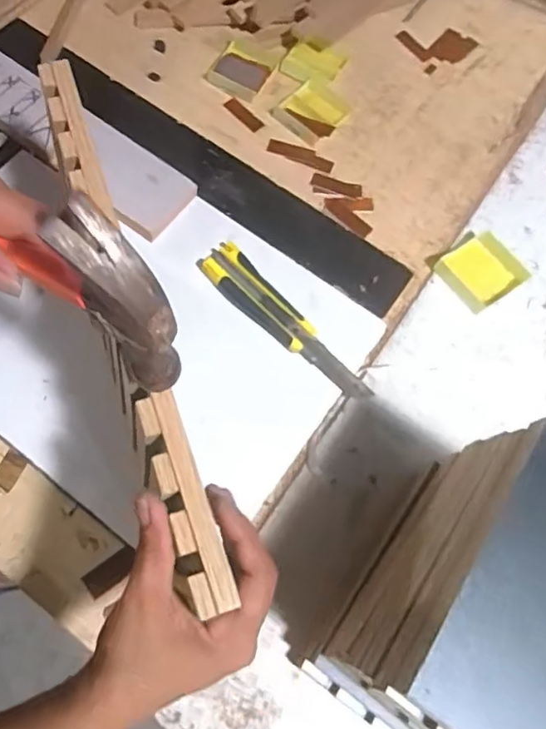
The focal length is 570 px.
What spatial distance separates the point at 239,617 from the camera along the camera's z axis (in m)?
0.29

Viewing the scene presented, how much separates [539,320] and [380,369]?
6.94 inches

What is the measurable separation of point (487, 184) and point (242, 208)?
271mm

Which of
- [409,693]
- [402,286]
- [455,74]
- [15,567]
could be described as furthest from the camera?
[455,74]

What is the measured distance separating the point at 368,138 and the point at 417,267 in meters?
0.17

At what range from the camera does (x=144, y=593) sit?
0.28 metres

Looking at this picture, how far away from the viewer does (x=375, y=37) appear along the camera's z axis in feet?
2.35

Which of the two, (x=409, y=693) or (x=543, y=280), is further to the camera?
(x=543, y=280)

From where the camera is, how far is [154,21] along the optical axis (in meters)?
0.66

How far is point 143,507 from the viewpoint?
285mm

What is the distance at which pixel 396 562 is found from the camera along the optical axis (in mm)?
426

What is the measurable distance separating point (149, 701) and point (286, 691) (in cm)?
19.8

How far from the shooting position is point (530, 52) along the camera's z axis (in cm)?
74.2

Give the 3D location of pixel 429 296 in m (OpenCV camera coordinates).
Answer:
(0.145, -0.068, 0.598)

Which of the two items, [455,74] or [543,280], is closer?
[543,280]

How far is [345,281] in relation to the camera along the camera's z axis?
22.69 inches

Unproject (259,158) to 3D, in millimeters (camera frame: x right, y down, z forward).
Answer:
(-21, -226, 625)

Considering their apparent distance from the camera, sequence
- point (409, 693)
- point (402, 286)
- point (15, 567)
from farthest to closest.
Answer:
point (402, 286) > point (15, 567) > point (409, 693)

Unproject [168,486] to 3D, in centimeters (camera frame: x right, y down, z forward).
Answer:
(-5.7, 6.2, 29.1)

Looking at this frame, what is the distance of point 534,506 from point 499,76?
57.7 centimetres

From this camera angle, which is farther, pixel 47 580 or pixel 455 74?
pixel 455 74

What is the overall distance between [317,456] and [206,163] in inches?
12.98

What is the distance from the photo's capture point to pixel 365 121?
66.8 cm
